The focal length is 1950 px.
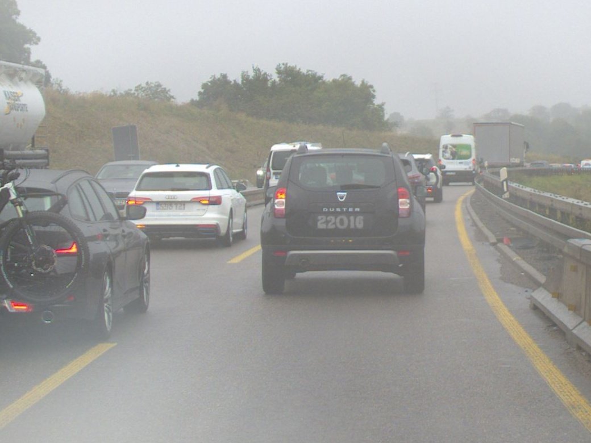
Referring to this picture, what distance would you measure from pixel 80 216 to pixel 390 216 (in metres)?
6.61

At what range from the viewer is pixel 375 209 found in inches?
809

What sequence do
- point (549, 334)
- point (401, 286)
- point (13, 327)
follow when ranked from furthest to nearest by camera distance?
1. point (401, 286)
2. point (549, 334)
3. point (13, 327)

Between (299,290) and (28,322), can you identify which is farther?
(299,290)

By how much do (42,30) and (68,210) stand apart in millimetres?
1337

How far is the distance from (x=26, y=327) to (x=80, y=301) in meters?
0.80

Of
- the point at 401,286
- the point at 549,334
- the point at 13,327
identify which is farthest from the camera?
the point at 401,286

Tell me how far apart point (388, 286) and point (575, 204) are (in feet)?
13.2

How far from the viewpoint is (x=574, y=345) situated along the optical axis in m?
16.8

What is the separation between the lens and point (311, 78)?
20.4 metres

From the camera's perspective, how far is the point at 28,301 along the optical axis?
14.4m

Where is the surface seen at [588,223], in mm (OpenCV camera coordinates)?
(2535, 20, 16781)

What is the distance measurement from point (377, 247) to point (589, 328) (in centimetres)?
419

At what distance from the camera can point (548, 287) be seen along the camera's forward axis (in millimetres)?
16896

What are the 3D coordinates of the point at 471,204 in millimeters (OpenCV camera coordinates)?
(1534, -149, 16932)

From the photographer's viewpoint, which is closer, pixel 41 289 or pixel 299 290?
pixel 41 289

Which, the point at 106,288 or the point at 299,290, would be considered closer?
the point at 106,288

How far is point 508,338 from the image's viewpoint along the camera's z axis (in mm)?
16905

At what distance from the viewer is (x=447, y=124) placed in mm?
16922

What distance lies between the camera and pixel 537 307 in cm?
1680

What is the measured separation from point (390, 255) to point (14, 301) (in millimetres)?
6746

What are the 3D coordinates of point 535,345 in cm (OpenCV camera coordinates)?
(207, 106, 1681)

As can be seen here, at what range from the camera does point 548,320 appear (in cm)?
1688
